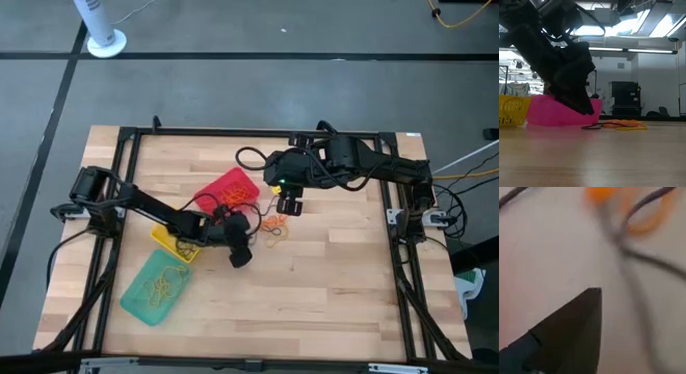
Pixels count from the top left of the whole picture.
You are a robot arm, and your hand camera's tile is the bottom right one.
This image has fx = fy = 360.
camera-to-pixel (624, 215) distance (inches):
6.0
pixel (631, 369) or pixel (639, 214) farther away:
pixel (639, 214)
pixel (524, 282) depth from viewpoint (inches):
5.7
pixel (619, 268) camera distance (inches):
5.7
